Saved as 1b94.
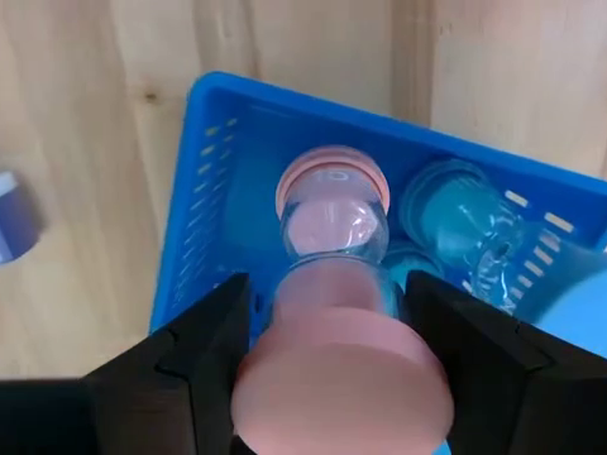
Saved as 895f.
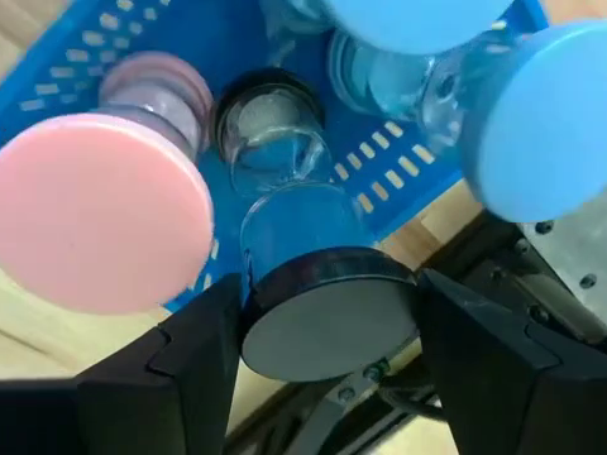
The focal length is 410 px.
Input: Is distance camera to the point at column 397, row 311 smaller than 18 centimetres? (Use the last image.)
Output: Yes.
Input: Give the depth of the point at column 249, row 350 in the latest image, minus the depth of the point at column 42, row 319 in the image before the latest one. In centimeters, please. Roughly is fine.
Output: -13
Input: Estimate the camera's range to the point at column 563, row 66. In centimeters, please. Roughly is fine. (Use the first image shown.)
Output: 18
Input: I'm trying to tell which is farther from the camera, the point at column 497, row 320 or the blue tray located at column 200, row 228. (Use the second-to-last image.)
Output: blue tray located at column 200, row 228
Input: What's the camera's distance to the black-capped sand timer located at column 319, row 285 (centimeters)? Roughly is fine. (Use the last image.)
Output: 9
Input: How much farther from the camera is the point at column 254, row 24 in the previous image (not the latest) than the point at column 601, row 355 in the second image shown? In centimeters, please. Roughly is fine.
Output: 10
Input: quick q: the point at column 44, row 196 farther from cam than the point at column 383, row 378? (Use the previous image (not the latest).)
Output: Yes.
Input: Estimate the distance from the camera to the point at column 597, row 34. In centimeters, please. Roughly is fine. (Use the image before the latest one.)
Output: 18
